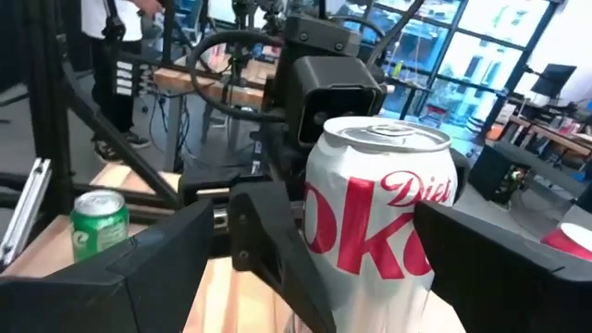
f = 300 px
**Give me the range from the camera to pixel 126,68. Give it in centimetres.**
147.9

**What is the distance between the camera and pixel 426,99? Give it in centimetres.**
445.1

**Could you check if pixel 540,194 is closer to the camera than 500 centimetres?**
Yes

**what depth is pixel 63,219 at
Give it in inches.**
20.1

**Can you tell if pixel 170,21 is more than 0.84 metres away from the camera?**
Yes

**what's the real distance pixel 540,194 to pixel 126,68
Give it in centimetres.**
378.4

